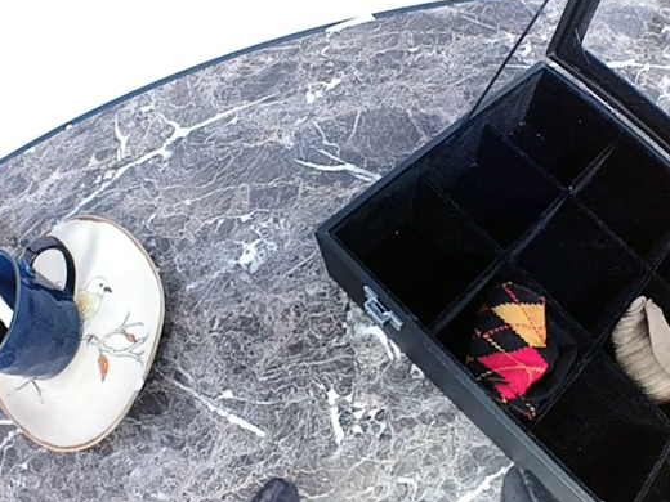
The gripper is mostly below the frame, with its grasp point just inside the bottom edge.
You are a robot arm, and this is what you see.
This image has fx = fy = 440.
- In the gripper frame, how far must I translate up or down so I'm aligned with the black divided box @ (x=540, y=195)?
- 0.2 cm up
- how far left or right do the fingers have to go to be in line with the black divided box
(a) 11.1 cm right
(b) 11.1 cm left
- (a)
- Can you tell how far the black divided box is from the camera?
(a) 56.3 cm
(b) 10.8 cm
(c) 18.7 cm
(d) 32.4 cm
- (d)
